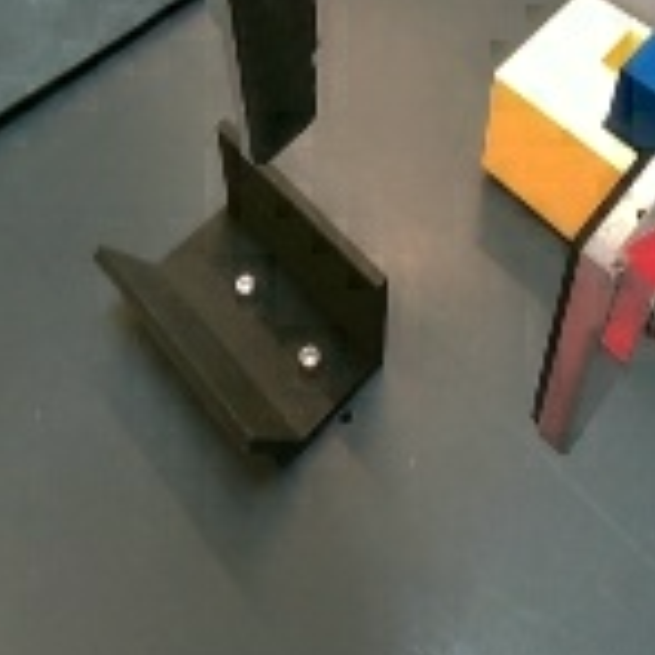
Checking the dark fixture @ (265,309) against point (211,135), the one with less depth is the dark fixture @ (265,309).
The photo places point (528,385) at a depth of 35cm.
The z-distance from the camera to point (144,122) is 46cm.
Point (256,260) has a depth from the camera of 39cm.
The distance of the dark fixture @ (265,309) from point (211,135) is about 12cm.
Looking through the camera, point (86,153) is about 45cm away.
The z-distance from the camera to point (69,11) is 48cm.
